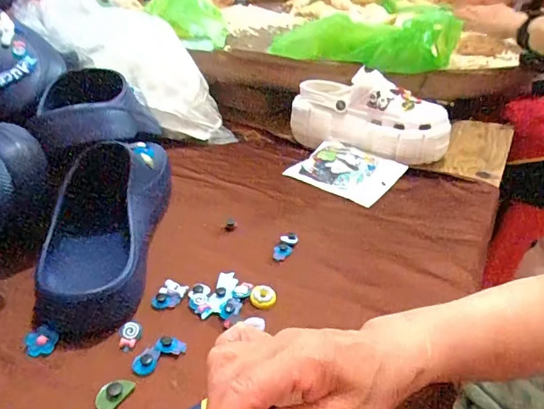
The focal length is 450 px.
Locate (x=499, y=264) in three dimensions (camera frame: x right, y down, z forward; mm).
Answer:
(499, 130, 992)

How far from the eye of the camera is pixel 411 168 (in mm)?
658

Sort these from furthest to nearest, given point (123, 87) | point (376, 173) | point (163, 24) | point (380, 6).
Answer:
point (380, 6) > point (163, 24) > point (376, 173) > point (123, 87)

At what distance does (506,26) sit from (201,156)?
2.316ft

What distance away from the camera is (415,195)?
0.612 meters

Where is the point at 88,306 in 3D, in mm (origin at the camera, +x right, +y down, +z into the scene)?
(-167, 93, 411)

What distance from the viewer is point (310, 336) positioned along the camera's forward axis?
251mm

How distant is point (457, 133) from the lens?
0.796 metres

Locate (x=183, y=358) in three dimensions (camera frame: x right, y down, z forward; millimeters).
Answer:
(-73, 128, 376)

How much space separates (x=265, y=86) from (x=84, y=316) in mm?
520

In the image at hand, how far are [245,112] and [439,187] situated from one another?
0.394 m

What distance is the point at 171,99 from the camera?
2.403ft

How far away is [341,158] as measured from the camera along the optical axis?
2.157 ft

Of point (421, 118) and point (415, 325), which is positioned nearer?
point (415, 325)

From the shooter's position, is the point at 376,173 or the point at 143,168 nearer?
the point at 143,168

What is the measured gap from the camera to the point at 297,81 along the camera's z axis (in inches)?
29.93

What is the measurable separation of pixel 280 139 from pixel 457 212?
0.313 metres

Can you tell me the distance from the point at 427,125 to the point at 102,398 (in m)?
0.541

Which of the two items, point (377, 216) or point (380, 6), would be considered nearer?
point (377, 216)

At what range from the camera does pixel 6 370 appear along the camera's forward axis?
368mm

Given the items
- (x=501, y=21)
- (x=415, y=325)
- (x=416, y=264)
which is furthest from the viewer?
(x=501, y=21)

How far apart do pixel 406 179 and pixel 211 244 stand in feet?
0.976

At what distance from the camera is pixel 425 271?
46.8 cm
